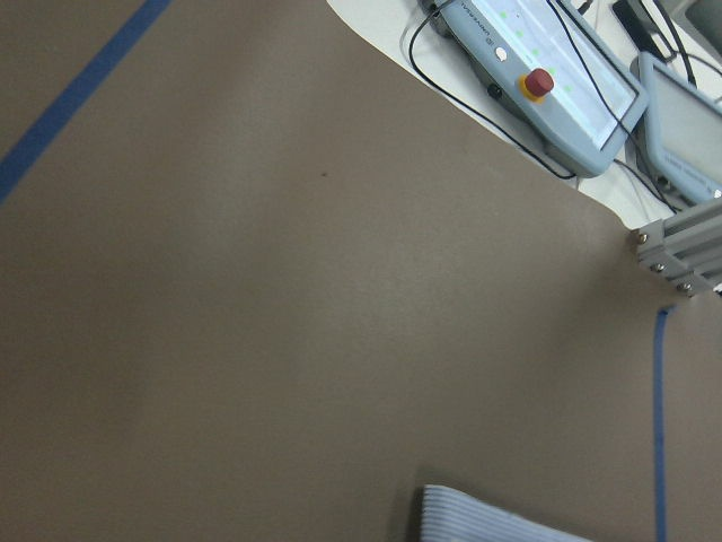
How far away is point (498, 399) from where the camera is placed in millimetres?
300

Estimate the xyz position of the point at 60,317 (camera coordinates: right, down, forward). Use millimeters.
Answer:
(-120, 17, 208)

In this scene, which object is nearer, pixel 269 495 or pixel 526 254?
pixel 269 495

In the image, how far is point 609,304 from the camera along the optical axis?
0.377 meters

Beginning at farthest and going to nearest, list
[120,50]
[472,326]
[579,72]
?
[579,72]
[472,326]
[120,50]

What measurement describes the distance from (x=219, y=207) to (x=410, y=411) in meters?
0.141

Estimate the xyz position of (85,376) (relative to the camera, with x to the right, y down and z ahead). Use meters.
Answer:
(-0.108, 0.040, 0.205)

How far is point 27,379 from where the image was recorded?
19.6 cm

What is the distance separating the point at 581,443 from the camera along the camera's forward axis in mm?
319

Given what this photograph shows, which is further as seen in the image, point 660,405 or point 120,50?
point 660,405

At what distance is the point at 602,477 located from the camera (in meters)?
0.317

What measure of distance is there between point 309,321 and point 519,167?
21.2 cm

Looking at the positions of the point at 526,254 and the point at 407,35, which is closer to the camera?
the point at 526,254

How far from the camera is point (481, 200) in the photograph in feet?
1.150

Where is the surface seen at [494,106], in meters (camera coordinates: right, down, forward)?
(0.144, -0.182, 0.570)

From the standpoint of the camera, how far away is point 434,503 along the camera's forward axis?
25.0cm

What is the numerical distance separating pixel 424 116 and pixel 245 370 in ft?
0.693

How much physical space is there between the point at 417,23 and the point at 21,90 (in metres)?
0.428

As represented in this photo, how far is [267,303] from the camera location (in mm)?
253

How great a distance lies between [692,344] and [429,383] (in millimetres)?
258

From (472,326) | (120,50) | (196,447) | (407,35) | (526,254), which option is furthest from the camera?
(407,35)

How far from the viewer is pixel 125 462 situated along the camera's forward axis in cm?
20.2
